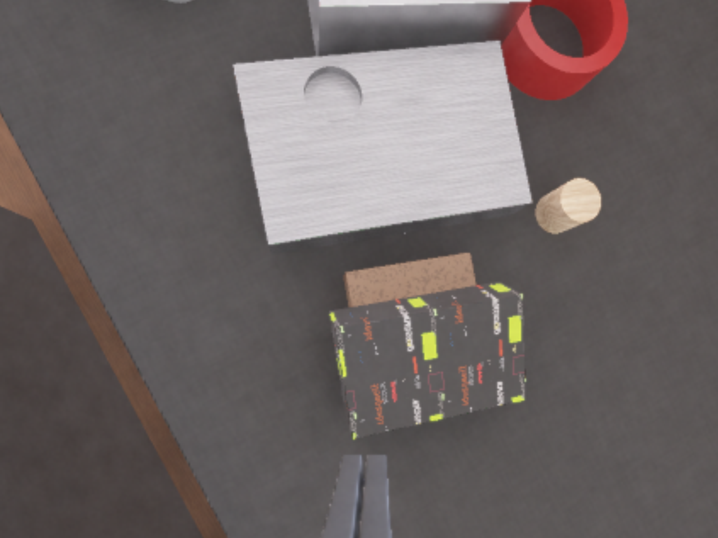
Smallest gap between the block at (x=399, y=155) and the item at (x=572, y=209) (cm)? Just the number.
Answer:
2.4
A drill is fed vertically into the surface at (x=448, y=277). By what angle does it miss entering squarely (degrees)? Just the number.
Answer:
0
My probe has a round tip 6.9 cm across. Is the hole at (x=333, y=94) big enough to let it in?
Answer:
No
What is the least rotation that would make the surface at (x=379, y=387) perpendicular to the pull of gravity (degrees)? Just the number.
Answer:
20
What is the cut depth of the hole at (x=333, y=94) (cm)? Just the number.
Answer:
1.0
